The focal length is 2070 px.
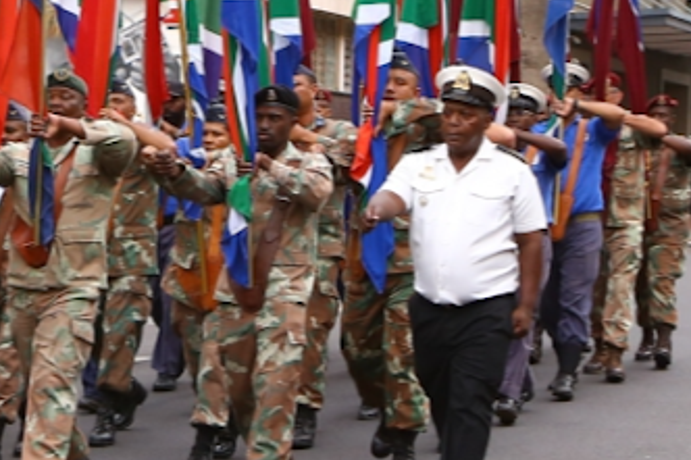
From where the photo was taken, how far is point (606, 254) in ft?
47.5

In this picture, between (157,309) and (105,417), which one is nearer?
(105,417)

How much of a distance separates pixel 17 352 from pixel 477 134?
2463 mm

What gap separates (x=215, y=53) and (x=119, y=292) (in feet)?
5.12

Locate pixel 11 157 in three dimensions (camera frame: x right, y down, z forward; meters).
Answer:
(-1.53, -0.33, 9.38)

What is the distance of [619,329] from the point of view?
14.3 meters

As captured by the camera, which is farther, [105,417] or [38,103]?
[105,417]

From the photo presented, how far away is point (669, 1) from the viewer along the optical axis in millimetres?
46893

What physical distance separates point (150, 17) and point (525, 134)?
3.29 metres

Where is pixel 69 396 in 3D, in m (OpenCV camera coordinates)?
(-1.17, 0.71, 8.78)

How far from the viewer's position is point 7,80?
9.18m

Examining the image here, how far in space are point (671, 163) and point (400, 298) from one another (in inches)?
186

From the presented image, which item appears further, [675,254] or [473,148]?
[675,254]

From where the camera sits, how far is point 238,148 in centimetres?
980

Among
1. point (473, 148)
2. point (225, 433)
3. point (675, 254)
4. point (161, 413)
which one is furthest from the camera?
point (675, 254)

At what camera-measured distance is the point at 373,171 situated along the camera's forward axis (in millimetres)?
11554

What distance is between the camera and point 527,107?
12.3 meters

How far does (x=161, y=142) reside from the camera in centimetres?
893

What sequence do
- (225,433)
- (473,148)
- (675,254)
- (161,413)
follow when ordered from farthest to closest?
1. (675,254)
2. (161,413)
3. (225,433)
4. (473,148)

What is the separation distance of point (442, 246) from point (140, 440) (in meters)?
3.51

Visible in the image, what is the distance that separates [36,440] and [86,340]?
0.51 m

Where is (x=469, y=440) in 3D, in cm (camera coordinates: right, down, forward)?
(49, 84, 844)

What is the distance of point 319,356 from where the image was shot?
11124mm
